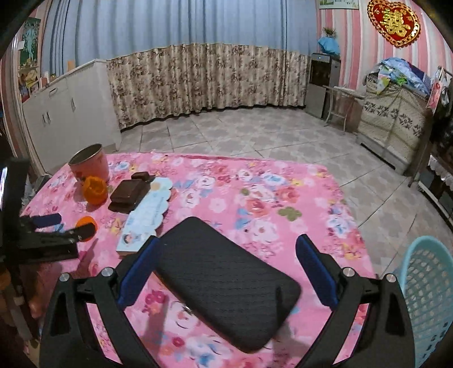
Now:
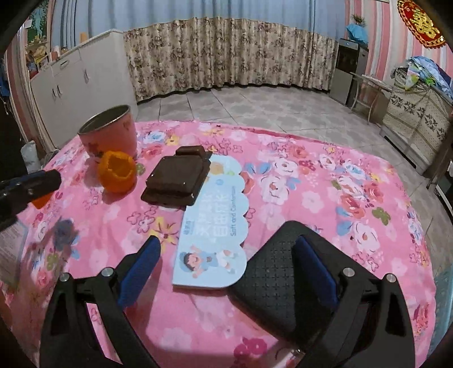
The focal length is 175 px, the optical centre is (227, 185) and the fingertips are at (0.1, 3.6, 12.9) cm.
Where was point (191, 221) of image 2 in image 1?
[132, 218]
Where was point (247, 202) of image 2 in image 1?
[167, 206]
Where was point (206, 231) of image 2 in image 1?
[139, 223]
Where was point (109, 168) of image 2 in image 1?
[90, 187]
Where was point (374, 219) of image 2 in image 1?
[278, 217]
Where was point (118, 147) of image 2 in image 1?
[96, 173]
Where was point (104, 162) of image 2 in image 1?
[87, 183]
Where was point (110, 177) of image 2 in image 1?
[91, 193]
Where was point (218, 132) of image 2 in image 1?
[165, 160]
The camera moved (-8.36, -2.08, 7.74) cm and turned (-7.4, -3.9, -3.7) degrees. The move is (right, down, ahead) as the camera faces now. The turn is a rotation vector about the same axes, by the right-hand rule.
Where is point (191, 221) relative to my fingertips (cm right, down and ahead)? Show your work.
Same point in image 1: (132, 218)
Lens distortion: too large to triangulate
Depth by eye ≈ 13.7 cm
Right of the camera = (x − centre x) × depth ÷ focal length = (191 − 227) × 13.7 ÷ 175 = -2.8 cm
Down from the camera = (y − centre y) × depth ÷ focal length = (221 − 185) × 13.7 ÷ 175 = 2.8 cm
From the fingertips = (right, down, depth) − fingertips = (-2.8, 2.8, 13.7) − (0.1, 3.6, 12.9) = (-2.9, -0.8, 0.8) cm
Would the fingertips close on that exact spot? maybe
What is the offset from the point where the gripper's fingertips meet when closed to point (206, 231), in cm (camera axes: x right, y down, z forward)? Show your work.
Same point in image 1: (139, 223)
Lens distortion: too large to triangulate
Depth by eye ≈ 13.0 cm
Right of the camera = (x − centre x) × depth ÷ focal length = (206 − 227) × 13.0 ÷ 175 = -1.6 cm
Down from the camera = (y − centre y) × depth ÷ focal length = (231 − 185) × 13.0 ÷ 175 = 3.4 cm
From the fingertips = (right, down, depth) − fingertips = (-1.6, 3.4, 13.0) − (0.1, 3.6, 12.9) = (-1.7, -0.2, 0.1) cm
Would the fingertips close on that exact spot? yes
